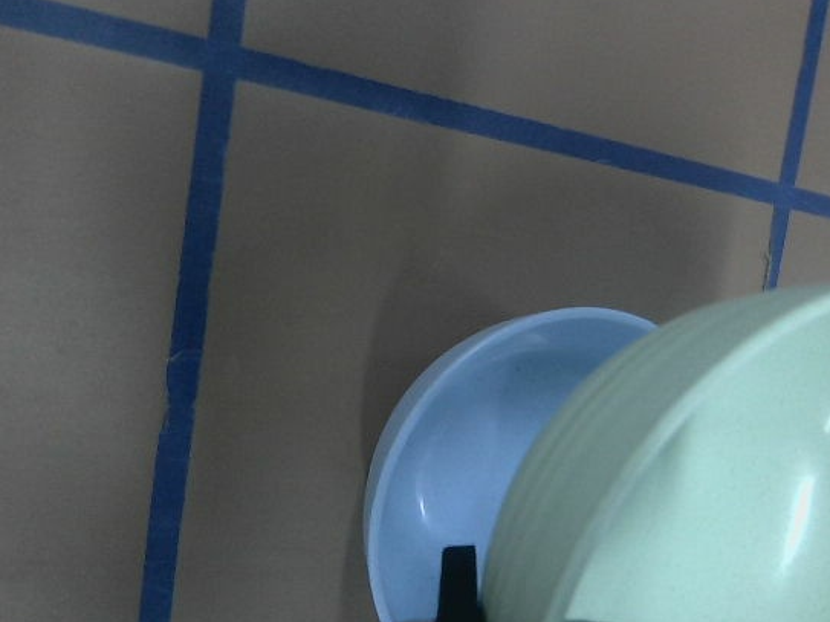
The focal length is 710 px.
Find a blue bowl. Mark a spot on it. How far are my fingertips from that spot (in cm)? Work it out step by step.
Where the fingertips would meet: at (487, 591), depth ≈ 16.0 cm
Blue bowl: at (460, 433), depth ≈ 25.5 cm
Ahead = object depth − fingertip depth = 25.5 − 16.0 = 9.5 cm
Right of the fingertips ≈ -0.2 cm
Down from the fingertips ≈ -2.3 cm
Total distance = √(ahead² + right² + down²) = √(9.5² + (-0.2)² + (-2.3)²) = 9.8 cm
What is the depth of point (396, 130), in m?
0.243
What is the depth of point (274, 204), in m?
0.232
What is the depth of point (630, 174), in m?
0.281
